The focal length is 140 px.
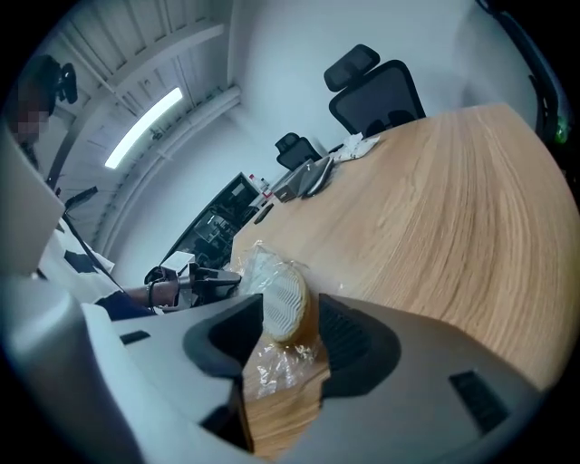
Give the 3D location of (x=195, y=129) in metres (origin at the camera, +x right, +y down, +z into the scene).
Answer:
(-1.611, -1.729, 1.742)

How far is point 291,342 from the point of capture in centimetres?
12.2

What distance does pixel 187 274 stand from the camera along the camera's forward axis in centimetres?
25.0

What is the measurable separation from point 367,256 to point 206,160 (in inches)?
126.20

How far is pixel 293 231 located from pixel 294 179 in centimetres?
29.5

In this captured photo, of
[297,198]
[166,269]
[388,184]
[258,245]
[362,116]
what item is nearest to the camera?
[388,184]

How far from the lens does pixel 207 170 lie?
2.430m

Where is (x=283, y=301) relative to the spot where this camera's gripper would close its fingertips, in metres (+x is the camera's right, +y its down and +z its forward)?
(0.000, 0.024, 0.033)

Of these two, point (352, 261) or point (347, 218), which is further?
point (347, 218)

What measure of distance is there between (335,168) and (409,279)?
471 mm

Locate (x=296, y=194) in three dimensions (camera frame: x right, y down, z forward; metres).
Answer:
(0.028, -0.147, 0.547)

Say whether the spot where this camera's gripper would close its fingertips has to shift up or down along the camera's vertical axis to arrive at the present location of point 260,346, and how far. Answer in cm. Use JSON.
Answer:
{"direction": "down", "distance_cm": 10.5}

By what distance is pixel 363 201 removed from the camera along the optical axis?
0.228m

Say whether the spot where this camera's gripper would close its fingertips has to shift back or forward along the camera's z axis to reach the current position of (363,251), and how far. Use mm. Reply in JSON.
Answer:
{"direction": "forward", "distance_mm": 52}

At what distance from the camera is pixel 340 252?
0.187 meters

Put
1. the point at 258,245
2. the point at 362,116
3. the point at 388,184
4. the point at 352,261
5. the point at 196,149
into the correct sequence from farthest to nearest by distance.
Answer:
the point at 196,149
the point at 362,116
the point at 258,245
the point at 388,184
the point at 352,261

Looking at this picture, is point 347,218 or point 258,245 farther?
point 258,245

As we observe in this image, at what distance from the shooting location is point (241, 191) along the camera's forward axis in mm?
2807

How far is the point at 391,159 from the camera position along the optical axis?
25.0 cm

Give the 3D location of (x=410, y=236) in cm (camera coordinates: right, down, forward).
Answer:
(13.4, 0.7, 12.2)

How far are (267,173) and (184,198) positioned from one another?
183.2 centimetres

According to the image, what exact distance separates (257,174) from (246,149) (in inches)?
22.85

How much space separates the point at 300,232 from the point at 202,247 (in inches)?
124.15

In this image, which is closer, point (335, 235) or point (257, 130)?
point (335, 235)

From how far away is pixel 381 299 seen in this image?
105 millimetres

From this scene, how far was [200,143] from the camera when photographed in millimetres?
2246

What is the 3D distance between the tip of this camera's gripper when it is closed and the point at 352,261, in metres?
0.103
